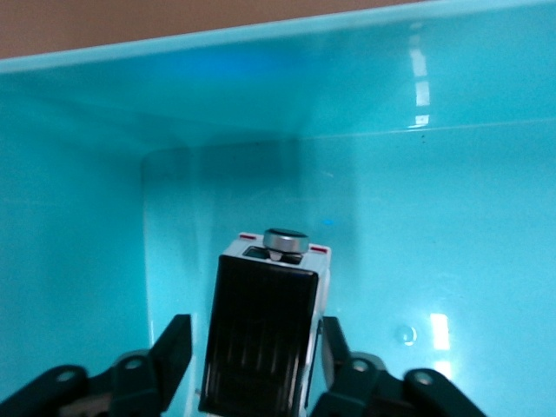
The point at (399,367) — depth?
A: 4.3 centimetres B: 19.9 centimetres C: 12.0 centimetres D: 7.2 centimetres
B

Is the point at (274,318) at less than 32 centimetres from the camera?
A: No B: Yes
B

I'd like the distance from the camera to the point at (281,88).
A: 14.7 centimetres B: 22.8 centimetres
A

What depth does the camera see the point at (256,401) at?
A: 24.8 centimetres B: 13.7 centimetres
B

does the camera sit more than 31 centimetres from the point at (138,100)
A: Yes B: No
B

